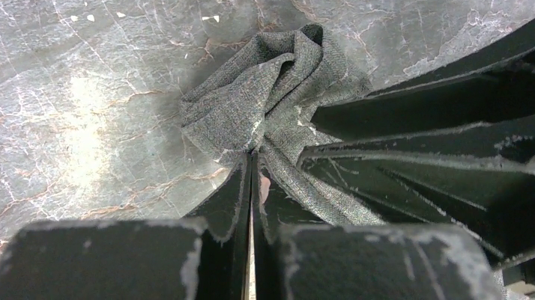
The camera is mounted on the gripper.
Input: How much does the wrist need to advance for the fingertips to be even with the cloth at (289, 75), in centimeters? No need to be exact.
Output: 3 cm.
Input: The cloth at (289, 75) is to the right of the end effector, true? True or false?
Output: True.
